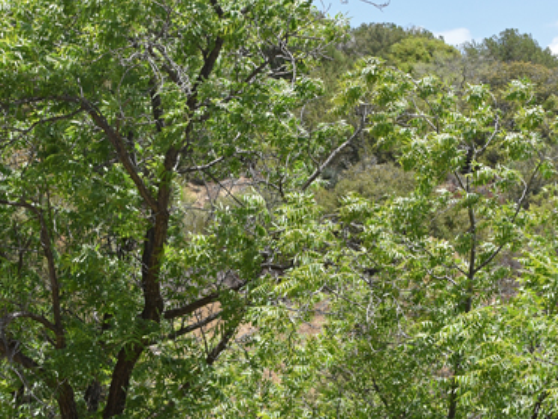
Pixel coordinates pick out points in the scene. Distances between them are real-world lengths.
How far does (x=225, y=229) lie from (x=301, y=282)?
1.37 metres

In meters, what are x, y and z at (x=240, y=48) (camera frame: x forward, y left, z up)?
(8.77, 0.46, 1.90)

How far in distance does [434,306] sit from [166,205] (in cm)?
357

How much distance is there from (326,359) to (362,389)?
1191 mm

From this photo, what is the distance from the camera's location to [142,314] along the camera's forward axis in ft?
30.5

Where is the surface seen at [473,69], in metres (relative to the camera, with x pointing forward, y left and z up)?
(45.56, -11.90, 8.55)

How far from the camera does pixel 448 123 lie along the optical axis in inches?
377

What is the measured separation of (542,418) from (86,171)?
237 inches

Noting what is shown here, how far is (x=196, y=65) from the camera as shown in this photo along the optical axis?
8957mm

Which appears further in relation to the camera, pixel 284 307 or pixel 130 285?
pixel 130 285

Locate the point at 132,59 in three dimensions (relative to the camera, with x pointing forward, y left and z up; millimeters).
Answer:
(7932, 1572, 1610)

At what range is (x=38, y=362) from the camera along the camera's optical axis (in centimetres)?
950

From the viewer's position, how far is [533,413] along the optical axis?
28.3 feet

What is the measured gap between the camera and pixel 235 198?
30.5 feet

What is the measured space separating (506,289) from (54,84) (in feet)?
34.2

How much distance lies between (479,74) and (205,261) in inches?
1510

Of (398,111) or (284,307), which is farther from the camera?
(398,111)

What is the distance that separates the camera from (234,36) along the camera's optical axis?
305 inches

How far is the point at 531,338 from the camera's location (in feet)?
26.9

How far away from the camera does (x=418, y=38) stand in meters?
53.6

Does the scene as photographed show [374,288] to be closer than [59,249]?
Yes
